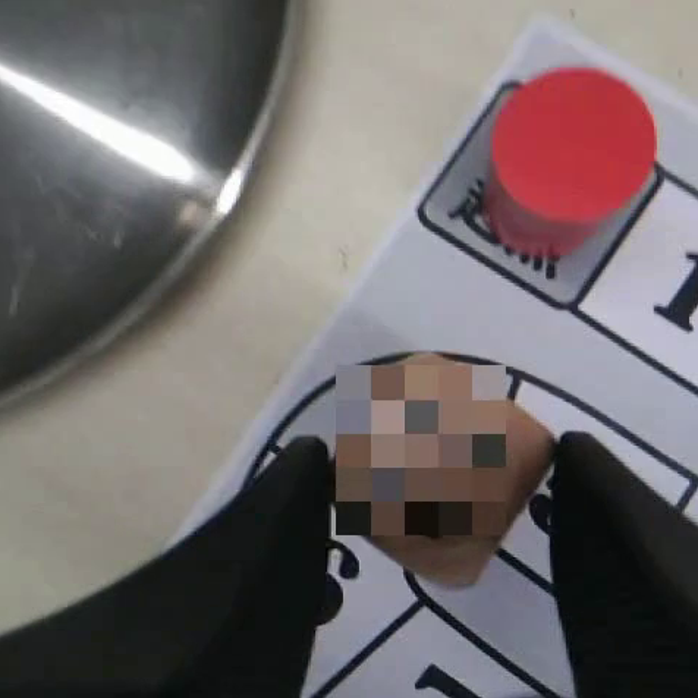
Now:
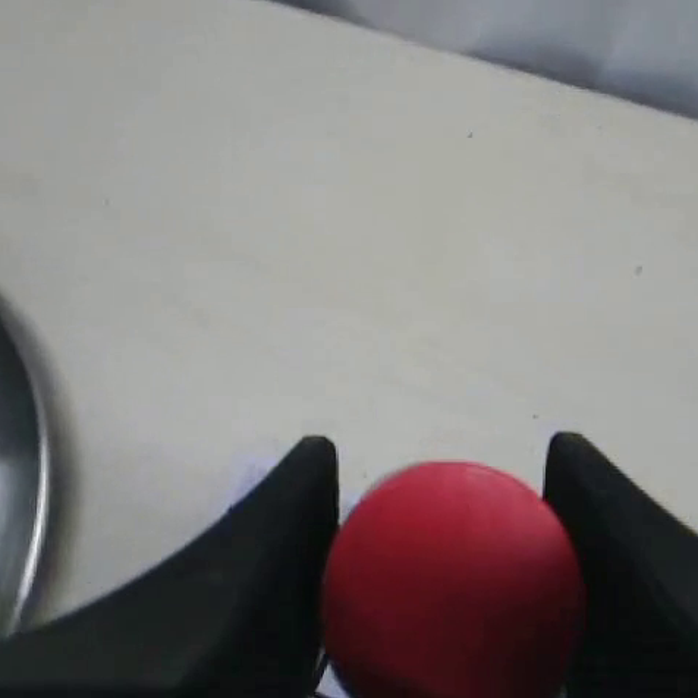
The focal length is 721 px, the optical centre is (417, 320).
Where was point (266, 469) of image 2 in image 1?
[559, 41]
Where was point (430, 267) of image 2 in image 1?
out of view
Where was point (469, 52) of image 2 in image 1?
out of view
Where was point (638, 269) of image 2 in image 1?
out of view
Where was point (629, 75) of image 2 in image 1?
out of view
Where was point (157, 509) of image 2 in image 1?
[422, 66]
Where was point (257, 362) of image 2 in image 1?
out of view
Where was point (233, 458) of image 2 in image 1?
[520, 20]
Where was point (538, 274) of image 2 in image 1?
out of view
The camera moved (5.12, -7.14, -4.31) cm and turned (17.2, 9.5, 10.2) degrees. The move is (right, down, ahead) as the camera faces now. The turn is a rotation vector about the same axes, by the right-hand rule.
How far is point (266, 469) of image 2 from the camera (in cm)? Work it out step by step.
In image 1: (559, 41)
Lens distortion: small
With the camera's turn undone = (559, 41) rotated by (-17.2, -9.5, -10.2) degrees = (403, 263)
Shift in y = 263 - 469 = -206 px
Pixels from centre = 263 - 320 = -57 px
Depth = (focal length * move down - pixels from centre * move ahead) / shift = (721 * (-7.14) - (-57) * (-4.31)) / (-206) = (-5147.94 - 245.67) / (-206) = -5393.61 / (-206) = 26.2 cm
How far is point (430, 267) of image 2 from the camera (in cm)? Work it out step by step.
In image 1: out of view, so can't triangulate
Estimated depth: about 30.3 cm
